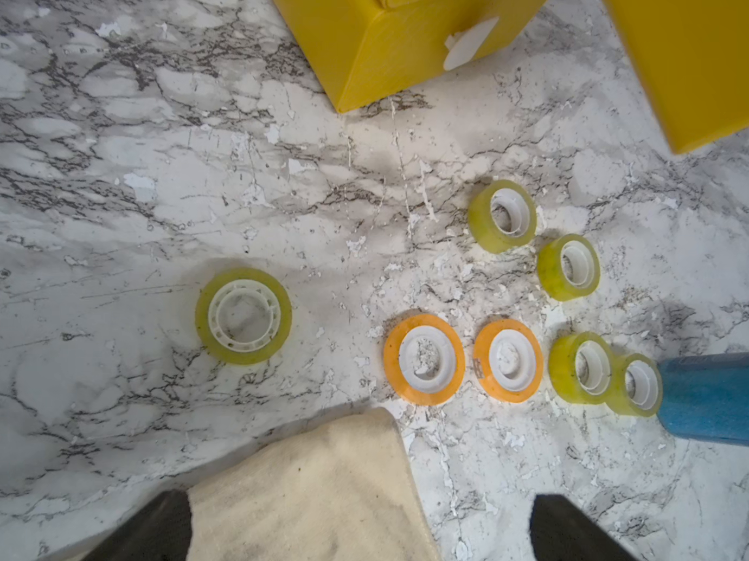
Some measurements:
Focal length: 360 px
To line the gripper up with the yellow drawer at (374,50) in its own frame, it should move 0.8 cm to the right and 11.5 cm up.
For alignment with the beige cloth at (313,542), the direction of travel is left.
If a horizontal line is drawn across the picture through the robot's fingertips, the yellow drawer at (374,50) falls above it.
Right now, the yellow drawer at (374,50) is 21.3 cm from the gripper tips.
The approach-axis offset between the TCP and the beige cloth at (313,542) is 5.5 cm.
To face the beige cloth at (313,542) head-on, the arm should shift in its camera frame down.
